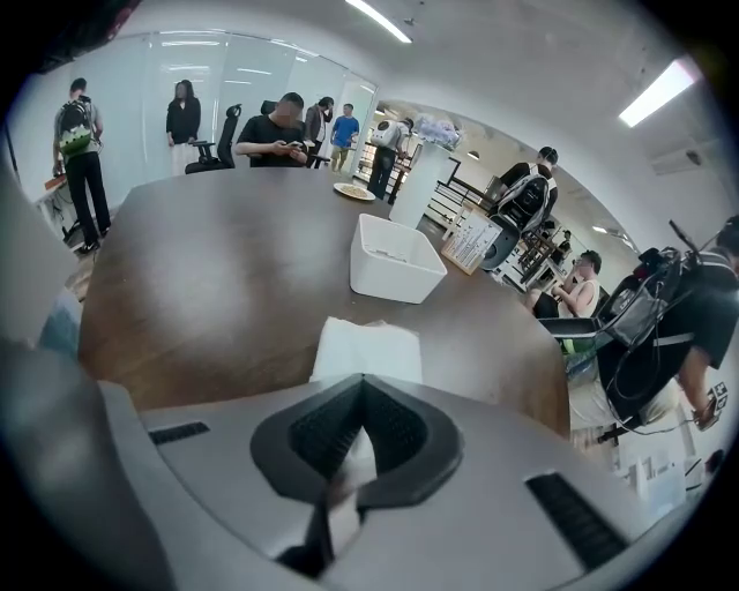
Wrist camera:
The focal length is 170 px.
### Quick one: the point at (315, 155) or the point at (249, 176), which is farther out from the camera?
point at (315, 155)

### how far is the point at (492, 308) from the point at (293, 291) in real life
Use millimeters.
420

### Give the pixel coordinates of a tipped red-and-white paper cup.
Not in the image

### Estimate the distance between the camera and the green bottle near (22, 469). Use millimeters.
Not found

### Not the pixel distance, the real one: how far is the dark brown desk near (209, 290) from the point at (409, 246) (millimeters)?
338

